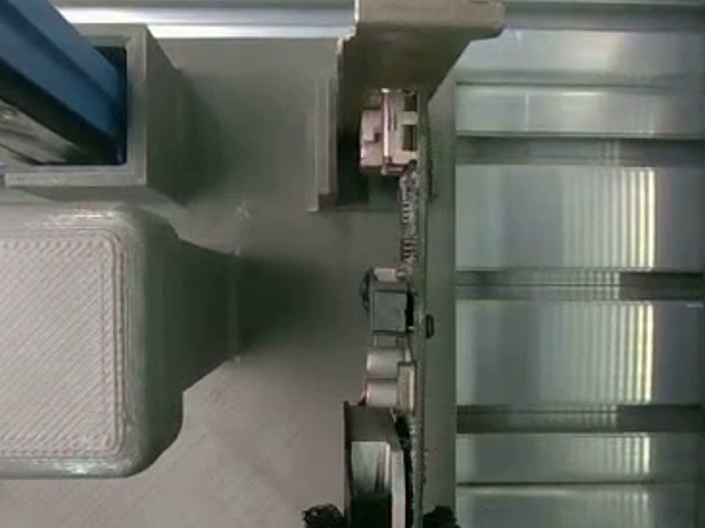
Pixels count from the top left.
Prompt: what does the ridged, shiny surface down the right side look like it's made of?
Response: it looks like it's made of metal, probably aluminium.

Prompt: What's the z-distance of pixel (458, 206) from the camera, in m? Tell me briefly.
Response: About 0.225 meters.

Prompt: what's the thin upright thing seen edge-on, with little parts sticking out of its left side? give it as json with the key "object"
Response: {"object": "circuit board"}

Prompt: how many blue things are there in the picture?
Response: just one

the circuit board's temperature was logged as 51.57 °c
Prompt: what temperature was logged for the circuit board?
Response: the circuit board was logged at 51.57 °c.

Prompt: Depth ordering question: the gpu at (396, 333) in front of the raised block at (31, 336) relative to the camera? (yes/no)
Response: No

